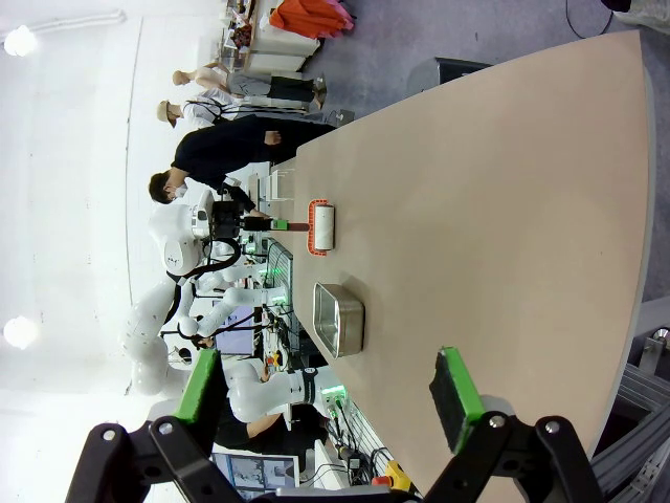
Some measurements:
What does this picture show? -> It shows a robot workspace, turned on its side, with a tan table, robot arms and several people in a bright room.
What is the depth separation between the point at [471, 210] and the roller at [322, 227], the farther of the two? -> Close to 46.4 centimeters.
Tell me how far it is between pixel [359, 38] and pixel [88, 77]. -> Around 363.2 centimeters, point to point.
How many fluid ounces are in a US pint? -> 16 fluid ounces
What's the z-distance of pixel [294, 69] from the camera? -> 452.3 centimeters from the camera.
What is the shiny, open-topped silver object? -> It is a metal container, like a small rectangular tin or tray.
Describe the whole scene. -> The view is rotated sideways and looks past black and green gripper fingers at a large tan tabletop. A white robot arm holds a roller with an orange frame over the table, near a metal container. Behind it are more white robot arms, cables, a screen and a few people standing in a white-walled room.
